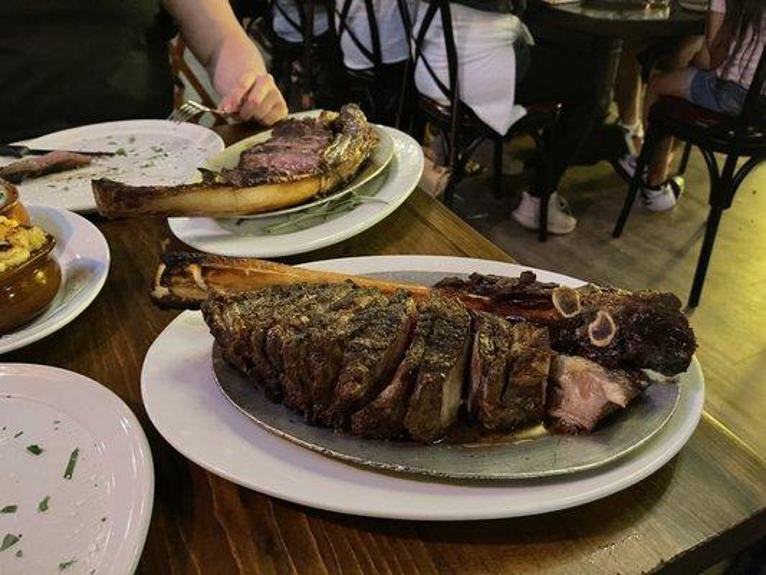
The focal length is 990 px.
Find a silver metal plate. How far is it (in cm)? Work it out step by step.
Pixel: (463, 457)
Edge pixels: (222, 388), (661, 427)
Apparent size = √((661 − 222)² + (427 − 388)²) = 441 px
Real size ≈ 27.4 cm
Distance from the camera = focal length × real size / apparent size = 990 × 27.4 / 441 = 61.5 cm
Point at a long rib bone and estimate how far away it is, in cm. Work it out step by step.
Pixel: (243, 278)
Edge pixels: (157, 278), (427, 289)
Apparent size = √((427 − 157)² + (289 − 278)²) = 270 px
Real size ≈ 19.6 cm
Distance from the camera = focal length × real size / apparent size = 990 × 19.6 / 270 = 71.9 cm
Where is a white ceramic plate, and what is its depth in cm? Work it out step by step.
Pixel: (352, 485)
Edge pixels: (145, 403), (663, 463)
Apparent size = √((663 − 145)² + (463 − 403)²) = 521 px
Real size ≈ 32.7 cm
Distance from the camera = focal length × real size / apparent size = 990 × 32.7 / 521 = 62.1 cm
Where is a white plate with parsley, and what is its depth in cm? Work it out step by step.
Pixel: (315, 217)
Edge pixels: (191, 246), (418, 177)
Apparent size = √((418 − 191)² + (246 − 177)²) = 237 px
Real size ≈ 21.3 cm
Distance from the camera = focal length × real size / apparent size = 990 × 21.3 / 237 = 89.0 cm
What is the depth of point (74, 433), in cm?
65.6
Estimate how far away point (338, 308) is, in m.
0.66
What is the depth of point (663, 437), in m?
0.62
